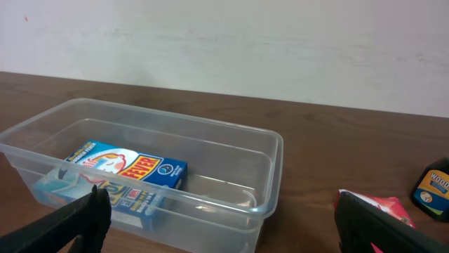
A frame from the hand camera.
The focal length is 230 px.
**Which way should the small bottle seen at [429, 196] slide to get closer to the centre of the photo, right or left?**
left

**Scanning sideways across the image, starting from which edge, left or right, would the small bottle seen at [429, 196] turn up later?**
left

